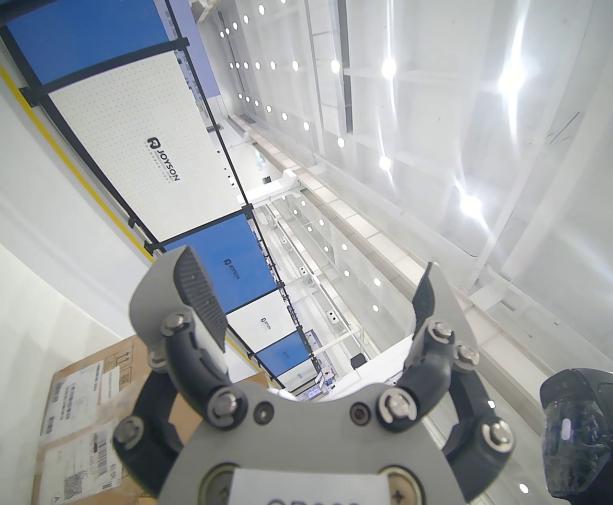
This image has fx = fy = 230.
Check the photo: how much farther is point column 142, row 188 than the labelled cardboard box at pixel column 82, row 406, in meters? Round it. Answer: around 1.8 m
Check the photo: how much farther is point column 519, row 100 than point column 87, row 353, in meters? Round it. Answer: around 2.5 m
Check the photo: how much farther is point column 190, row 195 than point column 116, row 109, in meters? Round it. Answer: around 0.6 m
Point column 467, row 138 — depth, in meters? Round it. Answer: around 3.9 m
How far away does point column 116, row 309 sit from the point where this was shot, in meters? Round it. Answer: around 1.5 m
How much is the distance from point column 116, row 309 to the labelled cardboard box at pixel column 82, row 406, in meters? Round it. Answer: around 1.6 m
